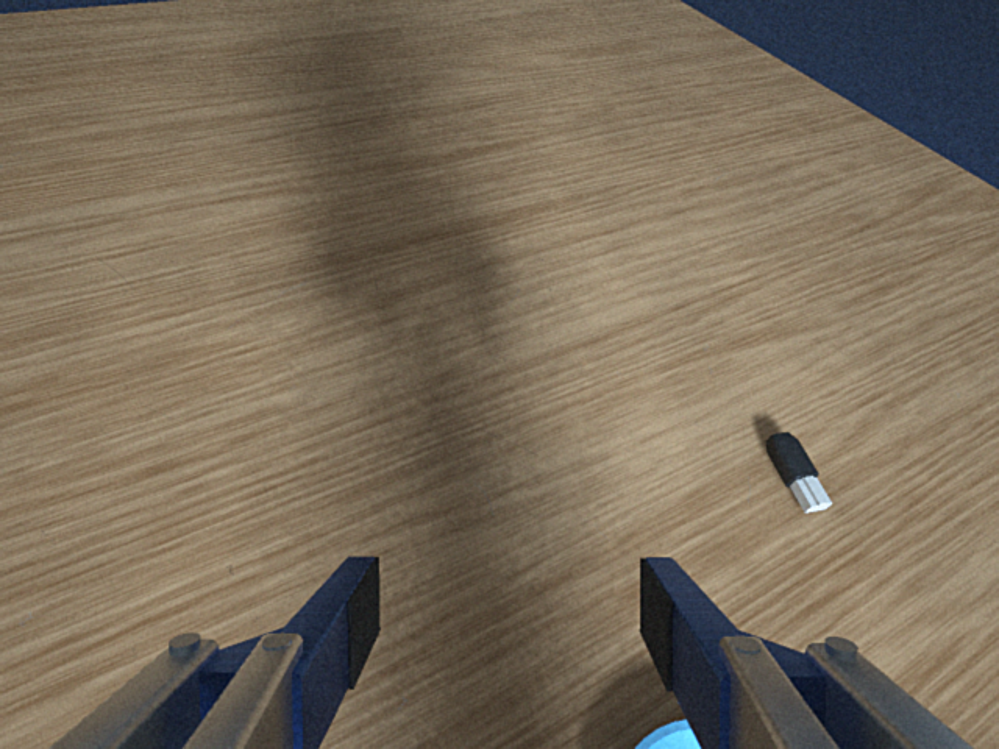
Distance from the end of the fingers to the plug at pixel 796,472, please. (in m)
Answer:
~0.207 meters
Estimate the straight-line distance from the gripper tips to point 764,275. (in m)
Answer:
~0.341 meters
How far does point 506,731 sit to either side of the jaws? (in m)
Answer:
0.001 meters to the left
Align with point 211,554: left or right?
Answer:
left
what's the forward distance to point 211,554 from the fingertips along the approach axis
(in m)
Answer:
~0.105 meters
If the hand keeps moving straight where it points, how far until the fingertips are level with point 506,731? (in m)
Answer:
~0.073 meters
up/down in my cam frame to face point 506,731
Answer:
down
